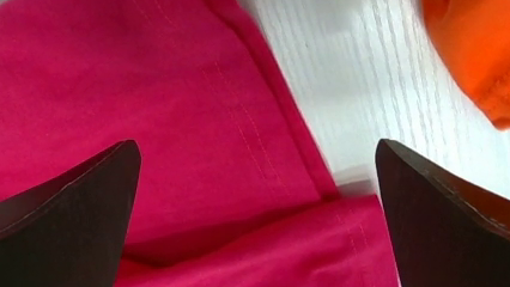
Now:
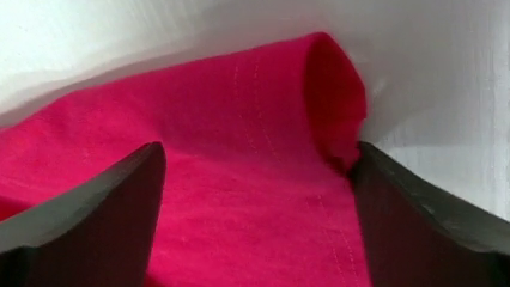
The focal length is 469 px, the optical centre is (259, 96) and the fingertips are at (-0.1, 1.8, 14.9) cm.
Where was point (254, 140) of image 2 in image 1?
[141, 10]
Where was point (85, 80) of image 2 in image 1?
out of view
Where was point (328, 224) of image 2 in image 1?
[230, 97]
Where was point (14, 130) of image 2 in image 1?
out of view
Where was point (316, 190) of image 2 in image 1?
[211, 54]
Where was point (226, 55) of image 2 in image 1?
out of view
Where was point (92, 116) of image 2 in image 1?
out of view
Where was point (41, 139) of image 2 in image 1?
out of view
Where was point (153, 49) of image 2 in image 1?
out of view
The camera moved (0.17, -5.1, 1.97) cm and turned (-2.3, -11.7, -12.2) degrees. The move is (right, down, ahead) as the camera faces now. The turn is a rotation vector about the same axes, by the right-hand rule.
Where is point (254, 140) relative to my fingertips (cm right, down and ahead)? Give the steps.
Same point in image 1: (141, 10)
Lens distortion: small
Corrected for the turn = (141, 10) rotated by (2.3, 11.7, 12.2) degrees = (260, -20)
Parallax in y = -20 - 140 = -160 px
Pixels from centre = -20 - 96 = -116 px
Depth = (focal length · move down - pixels from centre · move ahead) / parallax = (469 · (-5.1) - (-116) · 1.97) / (-160) = (-2391.9 - (-228.52)) / (-160) = -2163.38 / (-160) = 13.5 cm
Right of the camera = (x - centre x) · depth / focal length = (254 - 259) · 13.5 / 469 = -0.1 cm
Down from the camera = (y - centre y) · depth / focal length = (140 - 96) · 13.5 / 469 = 1.3 cm
From the fingertips = (right, down, depth) - fingertips = (-0.1, 1.3, 13.5) - (-0.1, 1.8, 14.9) = (0.0, -0.5, -1.4) cm
Between the fingers? maybe
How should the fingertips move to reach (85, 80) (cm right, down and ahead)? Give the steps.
Same point in image 1: out of view, so can't triangulate
Depth ≈ 17.6 cm
Right of the camera = (x - centre x) · depth / focal length = (85 - 259) · 17.6 / 469 = -6.5 cm
Down from the camera = (y - centre y) · depth / focal length = (80 - 96) · 17.6 / 469 = -0.6 cm
From the fingertips = (right, down, depth) - fingertips = (-6.5, -0.6, 17.6) - (-0.1, 1.8, 14.9) = (-6.4, -2.4, 2.7) cm
Between the fingers? no
